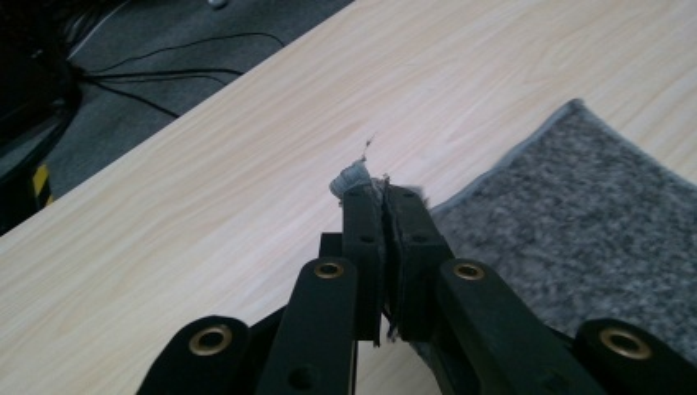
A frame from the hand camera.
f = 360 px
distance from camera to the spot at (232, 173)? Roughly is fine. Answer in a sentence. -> I'd say 272 millimeters.
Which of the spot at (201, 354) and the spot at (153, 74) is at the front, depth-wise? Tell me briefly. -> The spot at (201, 354), it seems.
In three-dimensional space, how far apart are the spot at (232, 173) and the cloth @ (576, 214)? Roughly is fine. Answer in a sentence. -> I get 235 millimeters.
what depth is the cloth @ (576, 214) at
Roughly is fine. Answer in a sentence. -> It's about 212 millimeters away.
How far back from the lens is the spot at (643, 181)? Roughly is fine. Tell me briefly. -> Close to 213 millimeters.
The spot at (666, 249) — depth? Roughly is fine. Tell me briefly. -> Close to 195 millimeters.
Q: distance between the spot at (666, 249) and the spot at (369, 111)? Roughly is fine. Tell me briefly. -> Around 201 millimeters, point to point.
